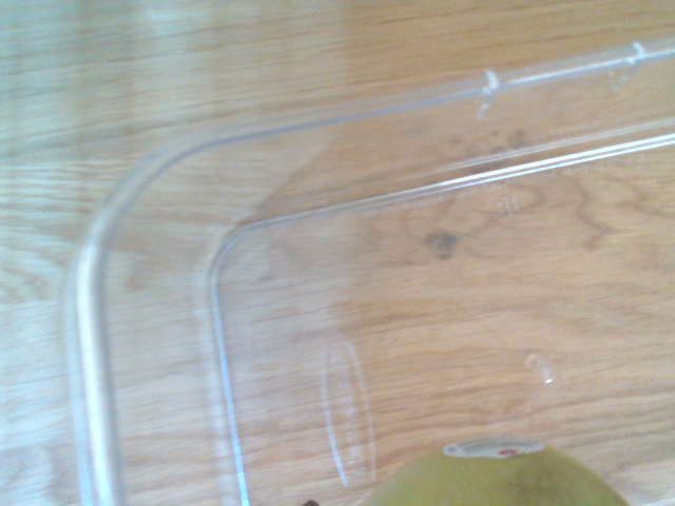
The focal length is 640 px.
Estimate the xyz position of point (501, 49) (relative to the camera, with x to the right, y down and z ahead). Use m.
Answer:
(0.102, -0.125, 0.405)

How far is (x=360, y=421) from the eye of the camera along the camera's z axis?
14.99 inches

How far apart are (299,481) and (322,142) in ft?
0.669

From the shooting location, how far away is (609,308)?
1.288 ft

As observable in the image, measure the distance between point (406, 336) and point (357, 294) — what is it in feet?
0.128

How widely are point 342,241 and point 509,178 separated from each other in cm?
11.1

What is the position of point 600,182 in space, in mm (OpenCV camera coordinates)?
(163, -40, 401)

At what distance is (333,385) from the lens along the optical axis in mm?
382

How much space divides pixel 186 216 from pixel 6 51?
14.9cm

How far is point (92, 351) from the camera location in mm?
368

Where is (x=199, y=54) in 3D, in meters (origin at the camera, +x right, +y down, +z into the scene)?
(-0.086, -0.119, 0.397)

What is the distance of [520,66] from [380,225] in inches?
5.34

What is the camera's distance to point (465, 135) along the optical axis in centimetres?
39.8

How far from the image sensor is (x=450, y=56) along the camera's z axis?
1.322 feet

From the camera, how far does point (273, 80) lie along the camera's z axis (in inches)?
15.64

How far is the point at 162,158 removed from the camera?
0.391 metres

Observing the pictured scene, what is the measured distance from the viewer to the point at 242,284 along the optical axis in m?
0.388

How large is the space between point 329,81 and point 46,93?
0.172 metres
